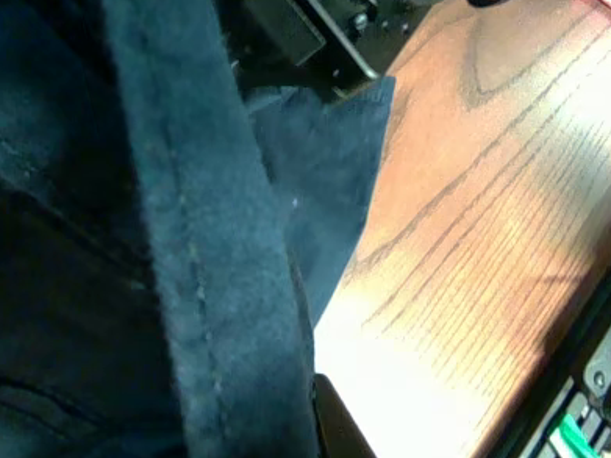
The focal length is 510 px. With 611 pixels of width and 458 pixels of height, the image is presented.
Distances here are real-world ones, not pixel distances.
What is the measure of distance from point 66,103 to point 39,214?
0.138 ft

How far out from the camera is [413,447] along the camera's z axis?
304 millimetres

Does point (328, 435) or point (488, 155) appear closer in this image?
point (328, 435)

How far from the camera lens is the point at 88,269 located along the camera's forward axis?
191 mm

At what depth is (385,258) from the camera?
11.58 inches

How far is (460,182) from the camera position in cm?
31.9

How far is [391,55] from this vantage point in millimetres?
171

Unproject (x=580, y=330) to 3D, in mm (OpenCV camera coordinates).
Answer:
(191, 71, 360)

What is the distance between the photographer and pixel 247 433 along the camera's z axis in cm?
7.1

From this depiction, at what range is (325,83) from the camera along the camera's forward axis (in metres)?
0.17

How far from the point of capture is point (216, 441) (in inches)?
2.63

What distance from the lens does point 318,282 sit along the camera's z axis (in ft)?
0.88

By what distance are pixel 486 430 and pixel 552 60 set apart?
0.833 feet

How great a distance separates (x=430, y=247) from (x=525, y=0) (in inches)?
7.27

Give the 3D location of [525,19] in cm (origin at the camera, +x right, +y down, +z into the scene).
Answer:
(14.8, -14.2, 34.5)

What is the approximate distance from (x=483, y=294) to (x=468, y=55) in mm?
152

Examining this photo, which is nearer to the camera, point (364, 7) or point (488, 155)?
point (364, 7)

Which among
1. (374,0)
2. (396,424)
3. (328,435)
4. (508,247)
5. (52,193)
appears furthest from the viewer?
(508,247)

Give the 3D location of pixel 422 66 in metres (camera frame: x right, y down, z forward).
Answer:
(0.070, -0.098, 0.306)

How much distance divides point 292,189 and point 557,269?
0.693 ft

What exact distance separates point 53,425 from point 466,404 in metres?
0.24

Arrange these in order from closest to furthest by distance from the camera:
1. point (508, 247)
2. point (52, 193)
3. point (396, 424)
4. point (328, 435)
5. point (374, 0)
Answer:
point (328, 435) < point (374, 0) < point (52, 193) < point (396, 424) < point (508, 247)
